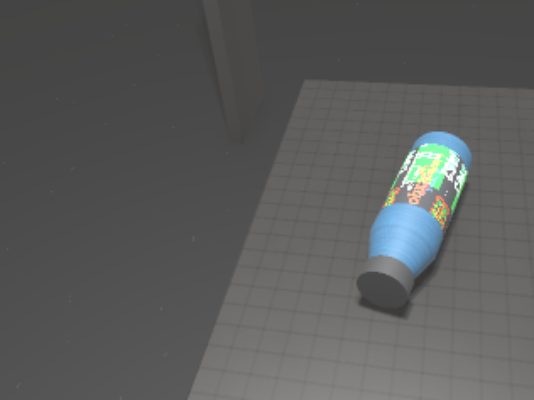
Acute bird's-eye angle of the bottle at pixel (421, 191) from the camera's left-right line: 63°
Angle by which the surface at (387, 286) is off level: 89°
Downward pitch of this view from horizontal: 41°
